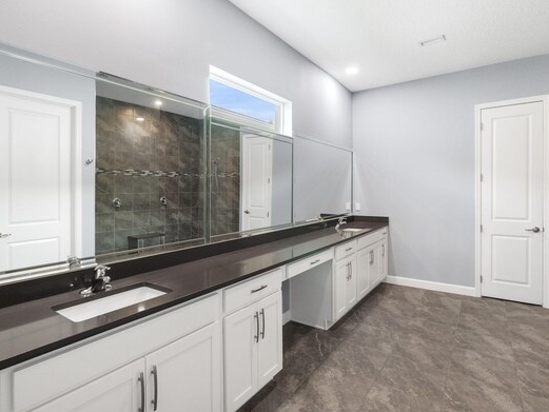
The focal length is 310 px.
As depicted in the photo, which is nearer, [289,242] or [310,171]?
[289,242]

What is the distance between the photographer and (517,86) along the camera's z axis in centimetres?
335

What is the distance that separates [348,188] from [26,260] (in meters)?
3.72

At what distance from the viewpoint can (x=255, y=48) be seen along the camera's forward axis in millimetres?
2610

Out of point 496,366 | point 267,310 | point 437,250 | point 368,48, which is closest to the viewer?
point 267,310

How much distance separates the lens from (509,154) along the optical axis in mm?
3440

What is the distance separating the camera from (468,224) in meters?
3.72

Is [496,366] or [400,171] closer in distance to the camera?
[496,366]

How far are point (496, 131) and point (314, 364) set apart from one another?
130 inches

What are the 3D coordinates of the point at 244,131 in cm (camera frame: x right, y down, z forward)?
(-25, -64, 260)

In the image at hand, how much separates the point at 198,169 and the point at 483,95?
3.50 m

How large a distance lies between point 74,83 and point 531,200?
4.29 m

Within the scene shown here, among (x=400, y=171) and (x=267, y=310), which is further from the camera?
(x=400, y=171)

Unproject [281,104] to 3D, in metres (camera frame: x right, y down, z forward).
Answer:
(0.08, -1.04, 3.12)

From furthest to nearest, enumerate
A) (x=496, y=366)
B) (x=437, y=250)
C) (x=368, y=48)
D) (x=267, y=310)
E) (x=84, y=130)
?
(x=437, y=250)
(x=368, y=48)
(x=496, y=366)
(x=267, y=310)
(x=84, y=130)

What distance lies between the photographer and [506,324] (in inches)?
118

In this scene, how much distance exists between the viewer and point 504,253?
11.6 feet

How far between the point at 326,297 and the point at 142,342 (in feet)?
6.19

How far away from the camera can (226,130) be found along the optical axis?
2391 millimetres

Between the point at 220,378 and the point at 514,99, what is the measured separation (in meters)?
4.05

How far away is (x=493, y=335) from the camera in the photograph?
109 inches

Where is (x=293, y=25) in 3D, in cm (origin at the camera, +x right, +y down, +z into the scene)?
(17, -160, 267)

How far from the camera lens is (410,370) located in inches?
89.2
